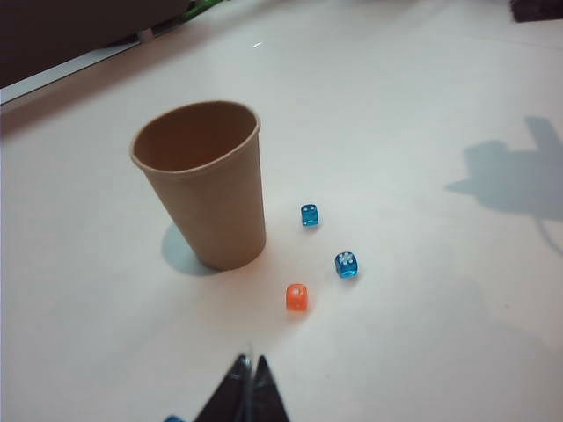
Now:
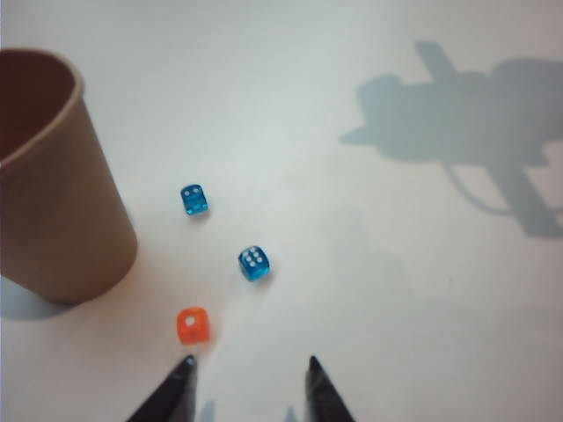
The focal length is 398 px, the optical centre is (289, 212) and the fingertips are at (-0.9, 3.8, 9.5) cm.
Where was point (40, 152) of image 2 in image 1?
[221, 166]
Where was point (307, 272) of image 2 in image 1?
[387, 279]
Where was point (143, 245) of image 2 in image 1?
[269, 241]
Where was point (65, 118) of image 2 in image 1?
[244, 146]
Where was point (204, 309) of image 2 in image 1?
[306, 287]
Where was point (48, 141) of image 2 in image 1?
[229, 160]
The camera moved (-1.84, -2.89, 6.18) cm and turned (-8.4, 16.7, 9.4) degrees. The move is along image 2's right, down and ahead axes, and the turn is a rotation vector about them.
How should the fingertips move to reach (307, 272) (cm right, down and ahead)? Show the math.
In image 1: (387, 279)
Lens distortion: small
Without the rotation = (387, 279) rotated by (8.4, -16.7, -9.4) degrees = (273, 212)
Shift in y = 212 - 272 = -60 px
Pixels from centre = 212 - 212 = 0 px
Depth = (focal length · move down - pixels from centre · move ahead) / shift = (398 · (-2.89) - 0 · 6.18) / (-60) = (-1150.22 - 0) / (-60) = -1150.22 / (-60) = 19.2 cm
Right of the camera = (x - centre x) · depth / focal length = (307 - 289) · 19.2 / 398 = 0.9 cm
Down from the camera = (y - centre y) · depth / focal length = (272 - 212) · 19.2 / 398 = 2.9 cm
From the fingertips = (right, down, depth) - fingertips = (0.9, 2.9, 19.2) - (-0.9, 3.8, 9.5) = (1.8, -0.9, 9.7) cm
Would closing now pinch that exact spot? no
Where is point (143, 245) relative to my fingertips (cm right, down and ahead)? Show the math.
In image 1: (269, 241)
Lens distortion: small
Without the rotation = (269, 241) rotated by (8.4, -16.7, -9.4) degrees = (148, 195)
Shift in y = 195 - 245 = -50 px
Pixels from centre = 195 - 212 = -17 px
Depth = (focal length · move down - pixels from centre · move ahead) / shift = (398 · (-2.89) - (-17) · 6.18) / (-50) = (-1150.22 - (-105.06)) / (-50) = -1045.16 / (-50) = 20.9 cm
Right of the camera ≈ -7.5 cm
Down from the camera ≈ 1.8 cm
From the fingertips = (right, down, depth) - fingertips = (-7.5, 1.8, 20.9) - (-0.9, 3.8, 9.5) = (-6.6, -2.0, 11.4) cm
Would closing now pinch that exact spot? no
